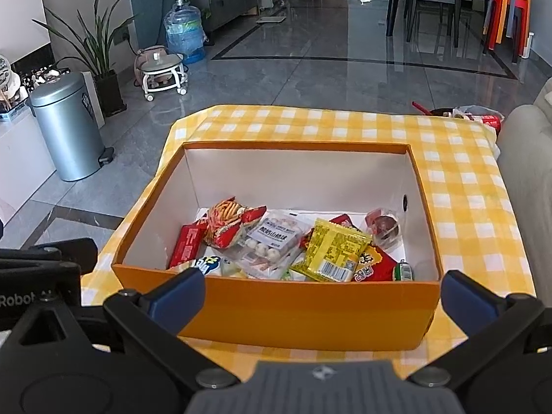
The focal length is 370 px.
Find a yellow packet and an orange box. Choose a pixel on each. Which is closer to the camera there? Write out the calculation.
Yellow packet: at (336, 247), depth: about 40.5 cm
Orange box: at (317, 178), depth: about 47.7 cm
Depths: 40.5 < 47.7
Closer to the camera: yellow packet
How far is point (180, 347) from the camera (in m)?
0.064
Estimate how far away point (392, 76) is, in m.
2.073
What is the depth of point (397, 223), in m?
0.443
